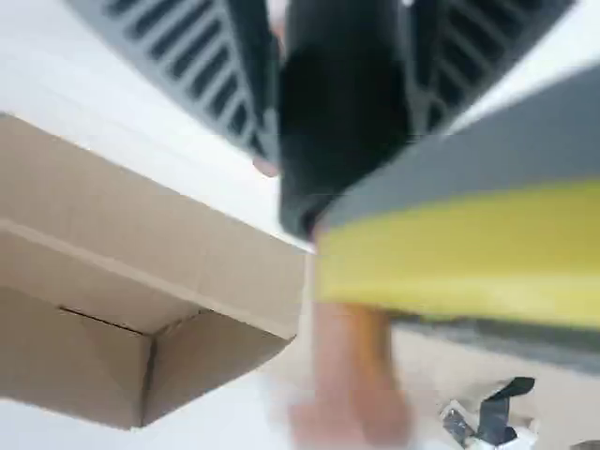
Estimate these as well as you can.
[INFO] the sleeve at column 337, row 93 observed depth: 4 inches
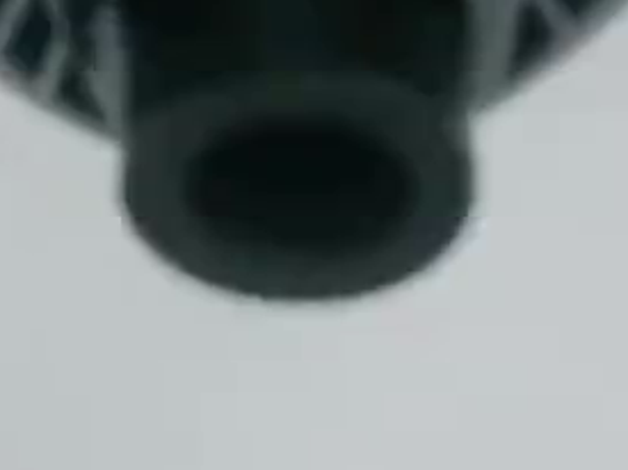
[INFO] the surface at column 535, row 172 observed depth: 11 inches
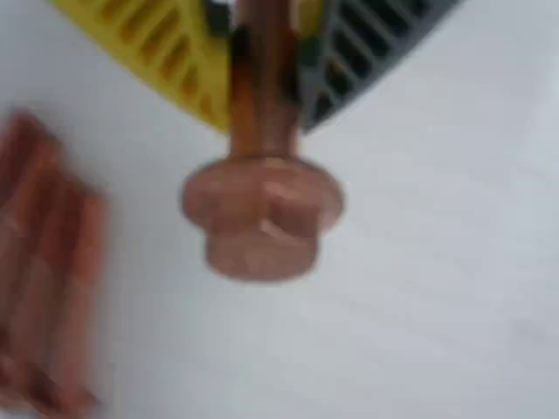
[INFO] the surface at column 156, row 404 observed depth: 9 inches
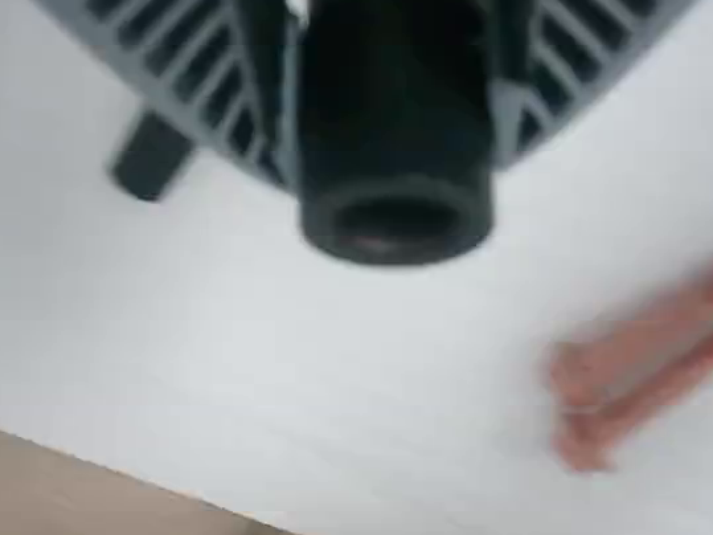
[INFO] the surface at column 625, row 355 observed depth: 12 inches
